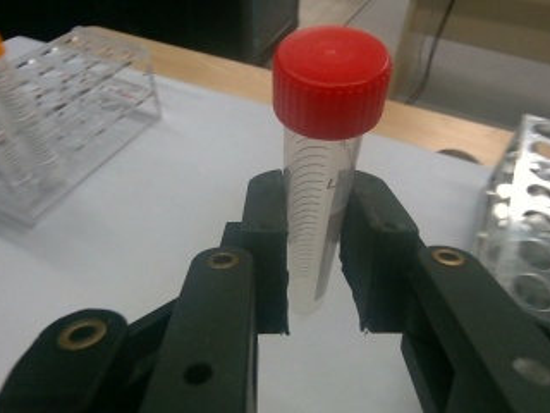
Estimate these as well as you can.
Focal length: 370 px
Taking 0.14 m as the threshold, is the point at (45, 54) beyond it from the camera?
yes
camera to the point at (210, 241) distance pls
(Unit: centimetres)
27.3
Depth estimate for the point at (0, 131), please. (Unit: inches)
9.5
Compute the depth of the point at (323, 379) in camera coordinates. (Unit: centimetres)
21.0
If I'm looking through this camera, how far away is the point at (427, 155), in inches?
13.4
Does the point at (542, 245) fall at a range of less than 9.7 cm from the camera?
no
